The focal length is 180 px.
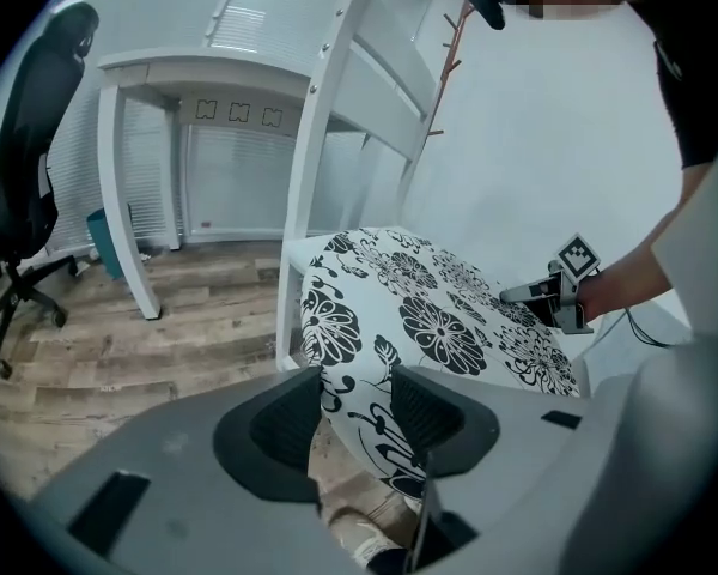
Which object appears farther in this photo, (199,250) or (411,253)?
(199,250)

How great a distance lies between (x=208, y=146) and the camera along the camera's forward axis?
54.8 centimetres

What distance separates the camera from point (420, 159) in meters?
1.039

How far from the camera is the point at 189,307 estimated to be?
0.521 m

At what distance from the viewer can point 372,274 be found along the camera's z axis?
0.194 metres

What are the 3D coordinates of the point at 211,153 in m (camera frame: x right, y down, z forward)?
(-0.696, -0.629, 0.577)

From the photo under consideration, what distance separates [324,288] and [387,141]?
1.056 feet

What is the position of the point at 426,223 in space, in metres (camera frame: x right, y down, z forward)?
(0.445, -0.416, 1.106)

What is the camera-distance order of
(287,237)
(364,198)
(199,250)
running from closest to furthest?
(287,237), (199,250), (364,198)

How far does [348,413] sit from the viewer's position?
0.105 meters

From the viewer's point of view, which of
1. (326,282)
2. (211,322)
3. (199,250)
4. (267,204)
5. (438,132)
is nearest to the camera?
(326,282)

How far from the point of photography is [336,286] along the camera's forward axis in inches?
6.38

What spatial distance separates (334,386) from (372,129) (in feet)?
1.178

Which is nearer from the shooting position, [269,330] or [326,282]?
[326,282]

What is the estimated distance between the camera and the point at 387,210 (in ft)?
4.583

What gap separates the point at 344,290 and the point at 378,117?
30.3 cm

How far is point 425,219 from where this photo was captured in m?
1.110

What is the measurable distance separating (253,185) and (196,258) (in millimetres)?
484

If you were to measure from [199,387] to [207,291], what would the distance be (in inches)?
15.69

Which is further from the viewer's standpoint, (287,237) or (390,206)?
(390,206)

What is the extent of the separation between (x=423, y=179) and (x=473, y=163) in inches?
13.48

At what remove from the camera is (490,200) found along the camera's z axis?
784mm

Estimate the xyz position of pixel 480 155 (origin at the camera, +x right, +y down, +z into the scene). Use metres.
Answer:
(0.679, -0.720, 0.752)
